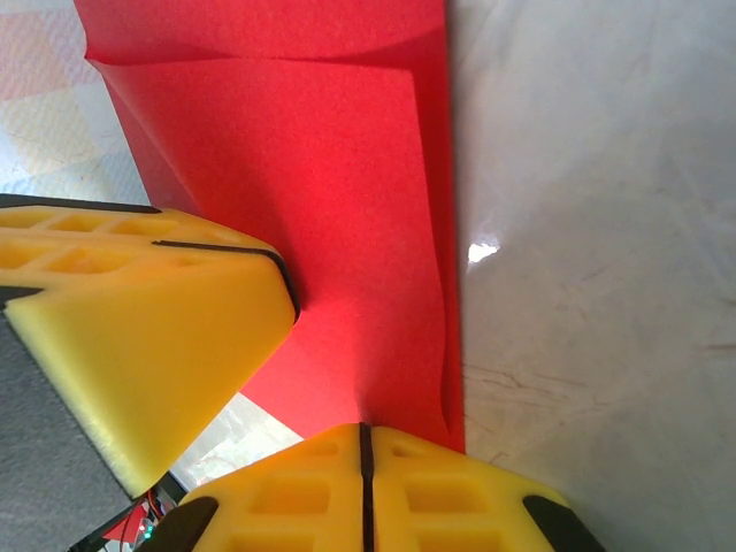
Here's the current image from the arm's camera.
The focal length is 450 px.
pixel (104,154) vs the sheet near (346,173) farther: Pixel (104,154)
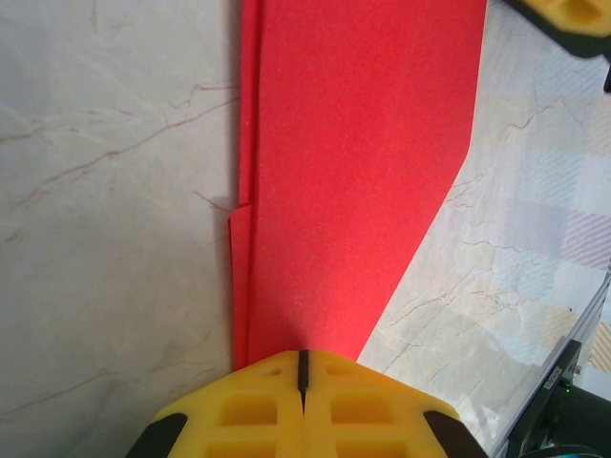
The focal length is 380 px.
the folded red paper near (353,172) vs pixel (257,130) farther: The folded red paper near (353,172)
